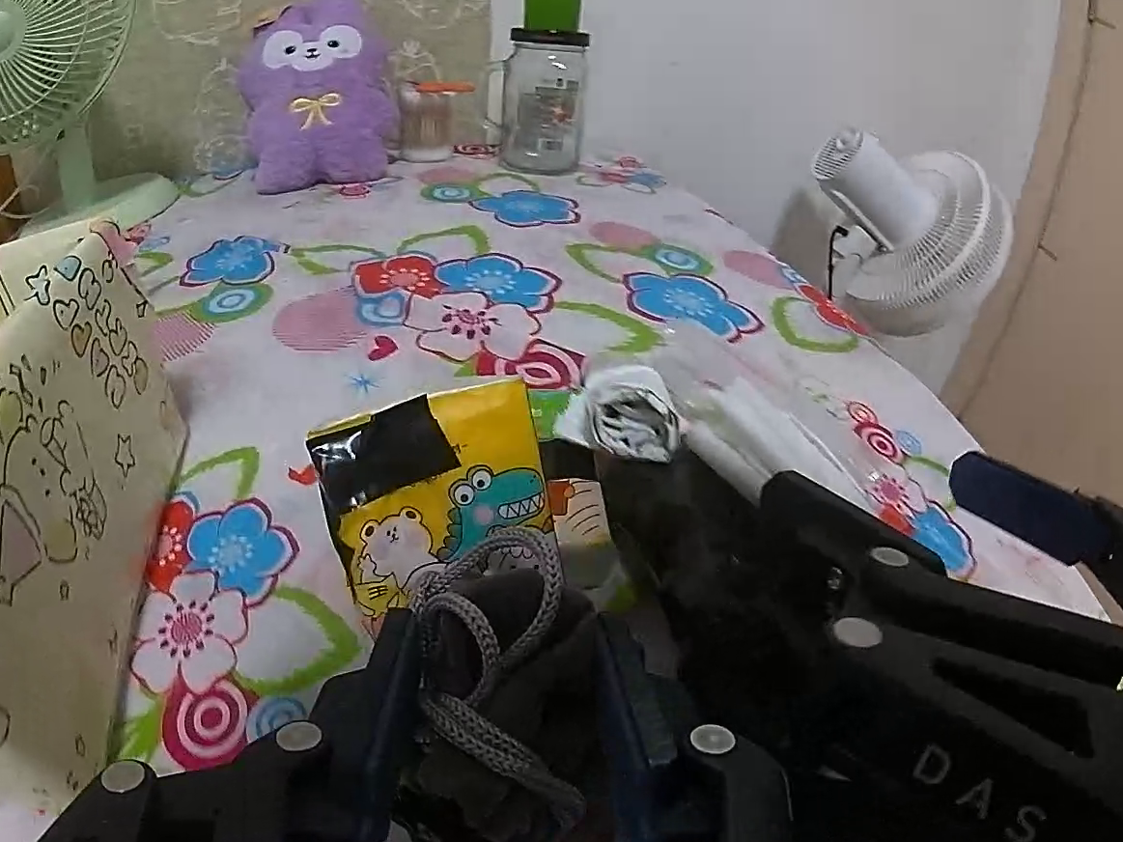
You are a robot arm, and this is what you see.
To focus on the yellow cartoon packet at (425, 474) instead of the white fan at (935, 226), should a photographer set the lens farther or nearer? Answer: nearer
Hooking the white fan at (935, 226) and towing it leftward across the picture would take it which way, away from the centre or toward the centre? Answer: toward the centre
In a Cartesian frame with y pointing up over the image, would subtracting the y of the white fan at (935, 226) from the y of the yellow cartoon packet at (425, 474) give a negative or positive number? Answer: negative
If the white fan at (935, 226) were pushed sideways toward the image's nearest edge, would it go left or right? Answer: right
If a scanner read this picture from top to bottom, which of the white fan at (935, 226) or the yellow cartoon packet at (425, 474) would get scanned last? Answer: the yellow cartoon packet
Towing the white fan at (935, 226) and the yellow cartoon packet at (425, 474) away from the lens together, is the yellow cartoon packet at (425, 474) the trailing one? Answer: yes
